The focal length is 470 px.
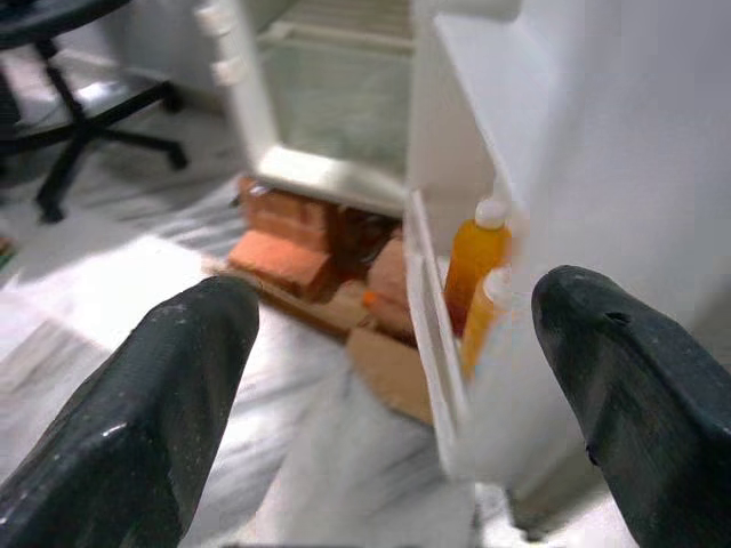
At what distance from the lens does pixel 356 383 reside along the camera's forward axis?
33.80 inches

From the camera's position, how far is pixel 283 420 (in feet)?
2.694

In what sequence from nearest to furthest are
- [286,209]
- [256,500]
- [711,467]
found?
[711,467], [256,500], [286,209]

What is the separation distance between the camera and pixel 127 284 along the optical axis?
103.4 cm

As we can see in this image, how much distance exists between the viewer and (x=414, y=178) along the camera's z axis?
0.586 metres

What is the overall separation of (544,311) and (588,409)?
0.022m

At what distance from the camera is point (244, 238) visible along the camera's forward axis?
1.005 metres

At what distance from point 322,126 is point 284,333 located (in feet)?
1.338

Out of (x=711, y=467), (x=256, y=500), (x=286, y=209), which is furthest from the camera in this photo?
(x=286, y=209)

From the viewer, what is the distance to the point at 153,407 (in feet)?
0.191

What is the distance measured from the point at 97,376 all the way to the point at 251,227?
98.3cm

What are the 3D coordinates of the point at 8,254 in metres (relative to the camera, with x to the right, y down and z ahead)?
(-0.859, -0.047, 1.103)

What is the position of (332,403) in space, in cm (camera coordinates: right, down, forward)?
(-6.3, 23.4, 83.7)

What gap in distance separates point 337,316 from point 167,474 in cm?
87.2

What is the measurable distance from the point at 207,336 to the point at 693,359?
0.071m

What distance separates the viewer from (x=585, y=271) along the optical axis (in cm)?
9.6

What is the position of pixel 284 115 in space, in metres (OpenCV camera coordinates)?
(-0.155, -0.296, 0.867)

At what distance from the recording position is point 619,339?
0.069m

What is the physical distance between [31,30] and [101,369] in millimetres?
1136

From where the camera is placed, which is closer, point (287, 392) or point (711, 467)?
point (711, 467)

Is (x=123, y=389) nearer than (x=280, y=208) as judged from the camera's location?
Yes

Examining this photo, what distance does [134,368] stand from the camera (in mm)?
61
